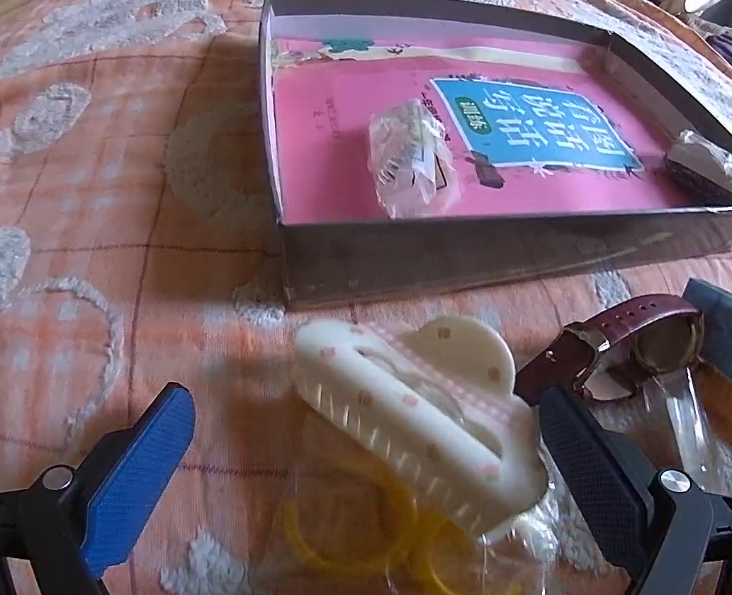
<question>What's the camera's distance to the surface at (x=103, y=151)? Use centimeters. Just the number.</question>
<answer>18.6</answer>
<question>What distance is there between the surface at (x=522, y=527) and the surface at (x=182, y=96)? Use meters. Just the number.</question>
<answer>0.259</answer>
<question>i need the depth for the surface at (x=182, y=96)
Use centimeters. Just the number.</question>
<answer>21.4</answer>
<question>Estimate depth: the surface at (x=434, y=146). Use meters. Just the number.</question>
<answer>0.168</answer>
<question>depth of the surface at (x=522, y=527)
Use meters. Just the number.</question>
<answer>0.116</answer>
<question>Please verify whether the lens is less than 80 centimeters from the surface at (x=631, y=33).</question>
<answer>yep</answer>
